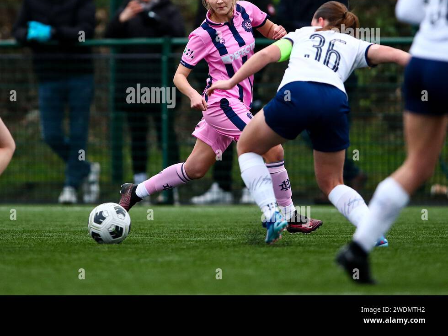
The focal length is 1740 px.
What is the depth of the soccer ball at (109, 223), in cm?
1132.8
